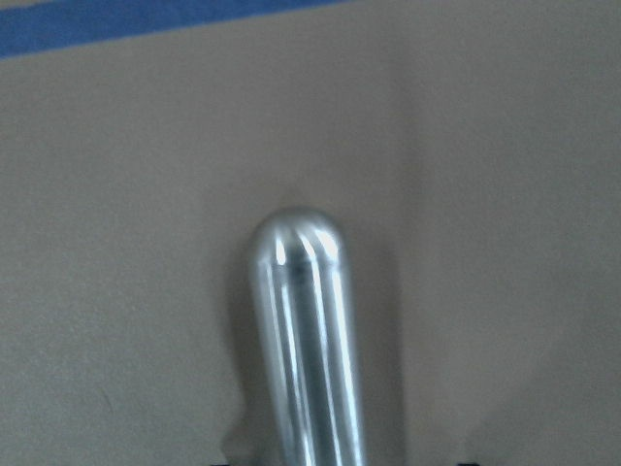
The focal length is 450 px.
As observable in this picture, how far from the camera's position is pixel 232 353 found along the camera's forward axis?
132mm

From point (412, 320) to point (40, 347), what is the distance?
0.353ft

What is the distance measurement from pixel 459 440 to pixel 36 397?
0.436ft

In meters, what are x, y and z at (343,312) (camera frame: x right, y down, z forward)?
(0.008, 0.019, 0.115)

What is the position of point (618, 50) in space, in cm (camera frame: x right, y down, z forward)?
(7.2, -4.3, 10.5)

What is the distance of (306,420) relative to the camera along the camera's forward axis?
0.12 m

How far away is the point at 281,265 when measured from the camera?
0.11 metres

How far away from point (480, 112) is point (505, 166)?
1.6 cm

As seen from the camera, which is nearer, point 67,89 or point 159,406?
point 67,89

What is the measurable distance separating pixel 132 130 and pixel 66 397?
0.09 meters

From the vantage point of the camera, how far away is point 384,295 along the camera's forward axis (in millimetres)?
127

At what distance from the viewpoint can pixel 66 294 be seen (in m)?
0.12

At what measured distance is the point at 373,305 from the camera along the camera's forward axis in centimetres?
12.8

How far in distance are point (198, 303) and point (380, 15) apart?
8.7cm

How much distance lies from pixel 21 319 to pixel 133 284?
0.113ft

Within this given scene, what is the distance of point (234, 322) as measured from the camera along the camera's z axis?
0.13 meters

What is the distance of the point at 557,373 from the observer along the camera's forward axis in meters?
0.14

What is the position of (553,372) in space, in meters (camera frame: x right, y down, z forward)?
(0.074, 0.042, 0.138)

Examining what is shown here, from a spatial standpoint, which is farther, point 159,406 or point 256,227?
point 159,406

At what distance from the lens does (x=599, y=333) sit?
13.3 cm
